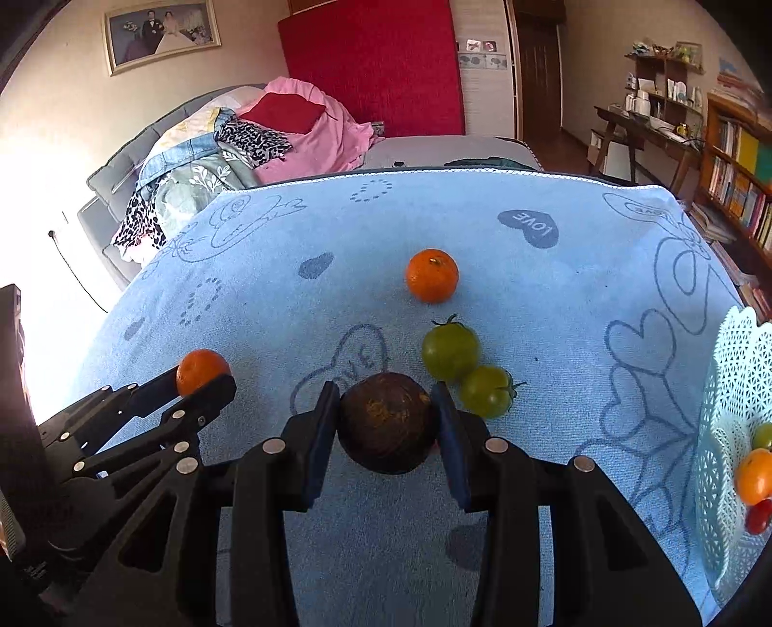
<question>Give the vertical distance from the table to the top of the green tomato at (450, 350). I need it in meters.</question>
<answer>0.028m</answer>
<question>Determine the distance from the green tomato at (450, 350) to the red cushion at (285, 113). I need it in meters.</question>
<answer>1.812m</answer>
